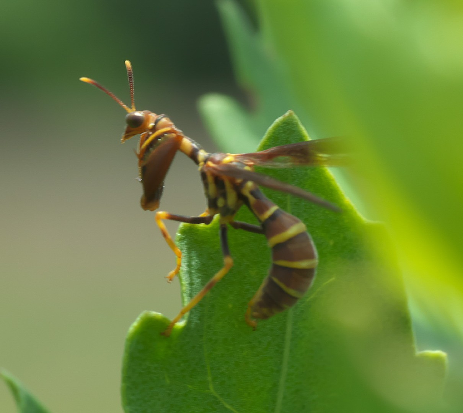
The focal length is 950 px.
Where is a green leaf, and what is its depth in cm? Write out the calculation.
Location: (293, 340)
Opposite edges: (124, 355), (405, 299)
Size in pixels = √((405 - 124)² + (355 - 299)²) = 287 px
Actual size ≈ 2.2 cm
Distance = focal length × actual size / size in pixels = 950 × 2.2 / 287 = 7.3 cm
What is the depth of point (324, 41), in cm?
5.7
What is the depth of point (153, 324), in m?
0.074
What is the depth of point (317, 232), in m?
0.077
